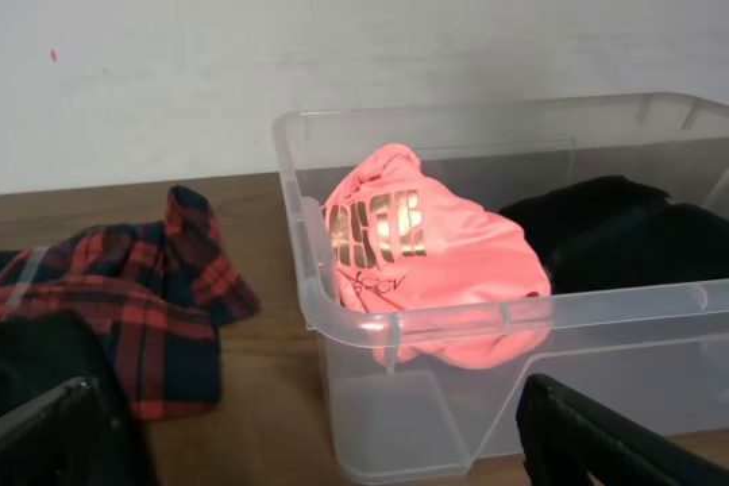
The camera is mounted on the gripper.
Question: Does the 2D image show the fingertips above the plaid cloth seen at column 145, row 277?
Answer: No.

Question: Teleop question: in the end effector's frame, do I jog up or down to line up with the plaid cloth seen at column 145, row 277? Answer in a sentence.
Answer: In the gripper's frame, the vertical direction toward the plaid cloth seen at column 145, row 277 is down.

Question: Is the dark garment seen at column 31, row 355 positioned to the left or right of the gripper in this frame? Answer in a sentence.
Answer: To center on the dark garment seen at column 31, row 355, the arm must translate left.

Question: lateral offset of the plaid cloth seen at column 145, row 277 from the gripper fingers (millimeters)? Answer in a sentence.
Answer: Seen from the wrist camera, the plaid cloth seen at column 145, row 277 is offset from the fingertips by 119 mm left.

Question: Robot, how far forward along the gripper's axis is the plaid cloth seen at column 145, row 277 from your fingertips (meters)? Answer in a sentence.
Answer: The axial distance from the jaws to the plaid cloth seen at column 145, row 277 is 0.219 m.

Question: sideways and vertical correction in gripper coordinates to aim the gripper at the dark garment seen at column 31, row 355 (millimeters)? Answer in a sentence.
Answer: The in-plane displacement from the gripper axis to the dark garment seen at column 31, row 355 amounts to 154 mm left and 96 mm down.

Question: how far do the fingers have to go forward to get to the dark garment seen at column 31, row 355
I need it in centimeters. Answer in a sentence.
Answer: Measured along the approach axis, the fingertips are short of the dark garment seen at column 31, row 355 by 12.5 cm.

